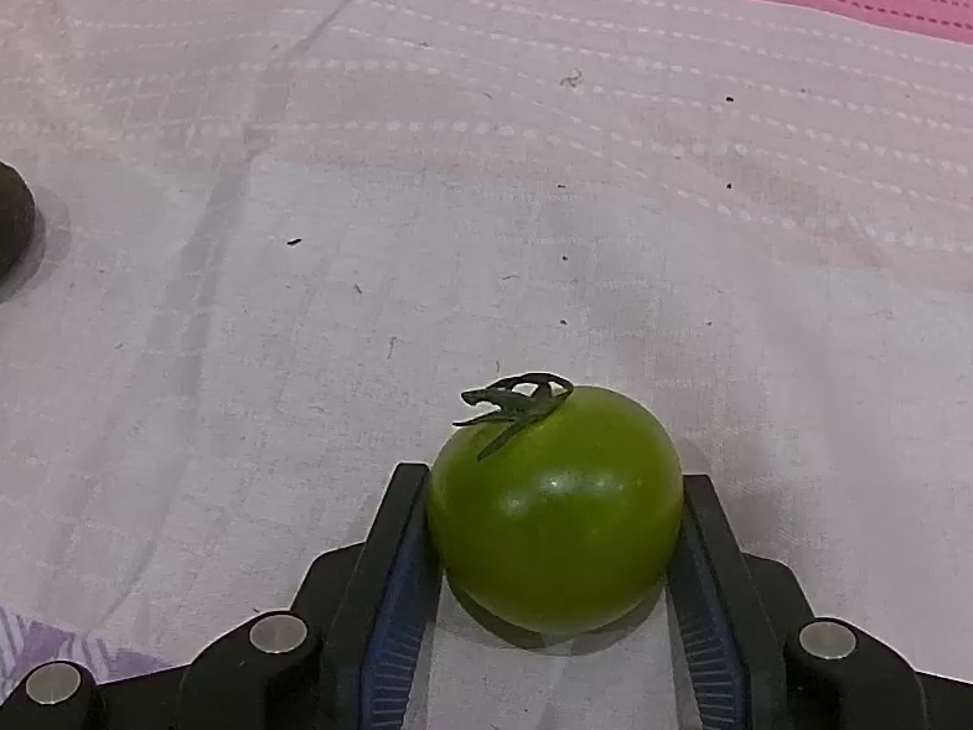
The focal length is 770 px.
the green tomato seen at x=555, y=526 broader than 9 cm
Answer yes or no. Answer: no
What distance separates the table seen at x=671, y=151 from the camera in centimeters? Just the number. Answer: 18.8
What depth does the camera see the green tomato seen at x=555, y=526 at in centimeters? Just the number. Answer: 9.6
